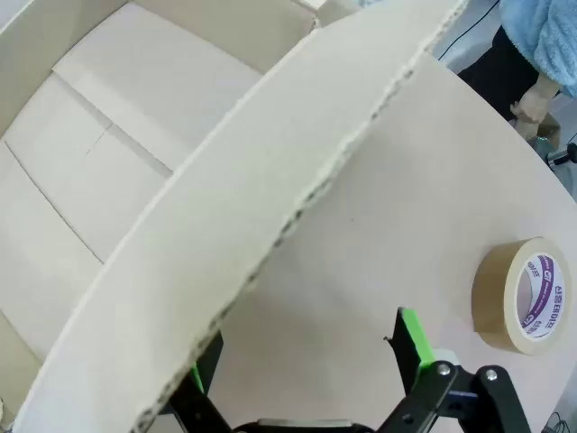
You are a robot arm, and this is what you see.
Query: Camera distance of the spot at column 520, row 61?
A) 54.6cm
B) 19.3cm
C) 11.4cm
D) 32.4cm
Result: A)
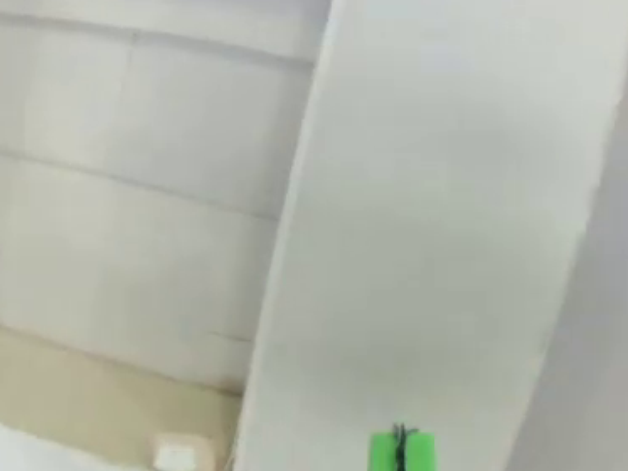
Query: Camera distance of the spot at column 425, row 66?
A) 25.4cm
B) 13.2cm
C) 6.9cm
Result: A)
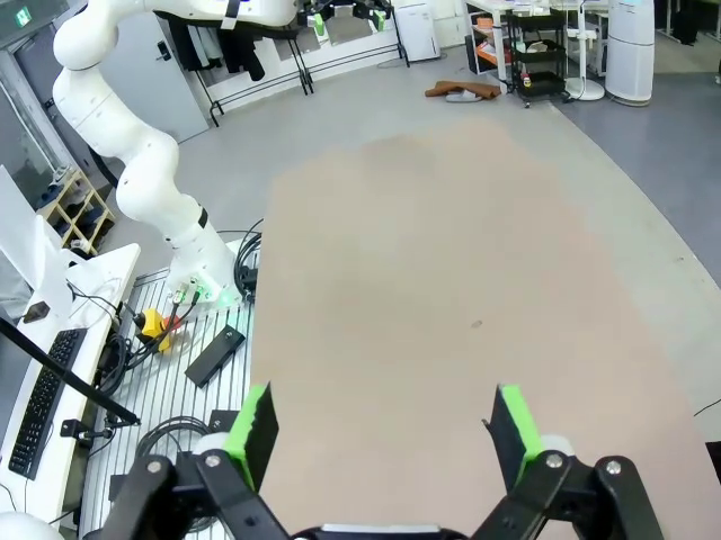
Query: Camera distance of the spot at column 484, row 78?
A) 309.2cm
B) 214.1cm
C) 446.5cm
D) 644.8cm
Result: A)
